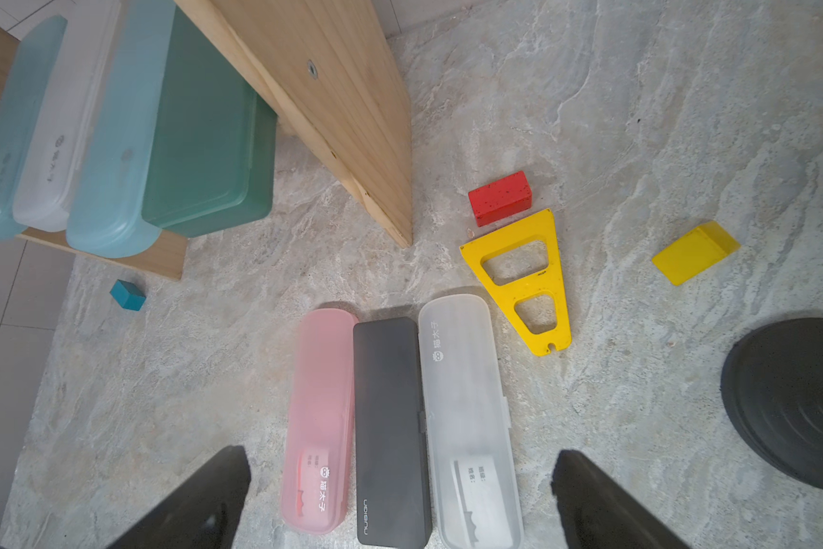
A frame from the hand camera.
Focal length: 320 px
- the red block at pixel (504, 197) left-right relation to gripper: Right.
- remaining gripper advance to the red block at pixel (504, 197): 268 mm.
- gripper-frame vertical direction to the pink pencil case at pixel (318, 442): Down.
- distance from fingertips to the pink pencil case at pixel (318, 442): 298 mm.
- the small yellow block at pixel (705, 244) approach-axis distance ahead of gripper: 186 mm.
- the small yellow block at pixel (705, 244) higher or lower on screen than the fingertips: Higher.
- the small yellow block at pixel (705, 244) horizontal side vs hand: Right.
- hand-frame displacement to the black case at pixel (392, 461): 8 mm left, 201 mm down, 144 mm forward.
